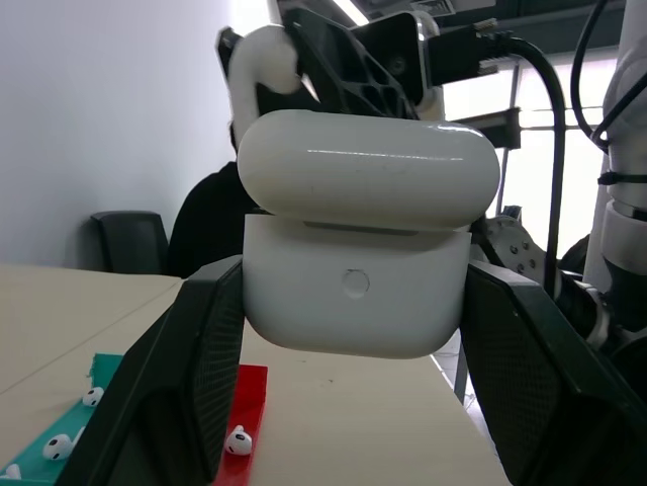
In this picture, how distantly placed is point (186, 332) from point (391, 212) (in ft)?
0.140

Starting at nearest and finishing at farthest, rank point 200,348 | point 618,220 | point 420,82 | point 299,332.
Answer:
point 200,348, point 299,332, point 420,82, point 618,220

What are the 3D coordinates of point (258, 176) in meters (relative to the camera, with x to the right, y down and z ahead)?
(-0.012, -0.013, 0.076)

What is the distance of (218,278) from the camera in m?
0.078

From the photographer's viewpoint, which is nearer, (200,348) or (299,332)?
(200,348)

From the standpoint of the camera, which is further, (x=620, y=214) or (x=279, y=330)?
(x=620, y=214)

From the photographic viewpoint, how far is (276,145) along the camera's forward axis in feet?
0.244

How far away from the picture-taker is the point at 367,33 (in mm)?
192

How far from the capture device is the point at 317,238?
8.6 centimetres

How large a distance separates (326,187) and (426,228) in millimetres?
22

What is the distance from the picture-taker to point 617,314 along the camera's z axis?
1.001 ft

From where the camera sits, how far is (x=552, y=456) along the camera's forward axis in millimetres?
63

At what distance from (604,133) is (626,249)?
3.50 inches

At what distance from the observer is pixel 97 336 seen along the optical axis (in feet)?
1.580

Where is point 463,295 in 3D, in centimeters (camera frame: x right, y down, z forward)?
(3.1, 1.1, 8.9)

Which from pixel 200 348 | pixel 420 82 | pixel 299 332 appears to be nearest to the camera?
pixel 200 348

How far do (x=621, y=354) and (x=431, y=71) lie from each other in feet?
0.850

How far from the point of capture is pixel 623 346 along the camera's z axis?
293 mm

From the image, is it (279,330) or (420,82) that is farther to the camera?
(420,82)

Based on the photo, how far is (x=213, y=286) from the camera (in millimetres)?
75

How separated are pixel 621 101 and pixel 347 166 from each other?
0.918ft

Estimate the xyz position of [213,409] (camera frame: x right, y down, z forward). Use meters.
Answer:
(-0.019, 0.029, 0.069)
